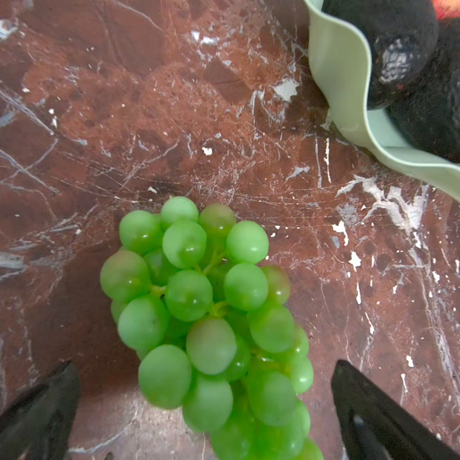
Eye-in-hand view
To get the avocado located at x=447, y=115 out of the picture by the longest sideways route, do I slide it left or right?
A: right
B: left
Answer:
B
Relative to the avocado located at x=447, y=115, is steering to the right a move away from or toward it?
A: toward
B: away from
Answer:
A
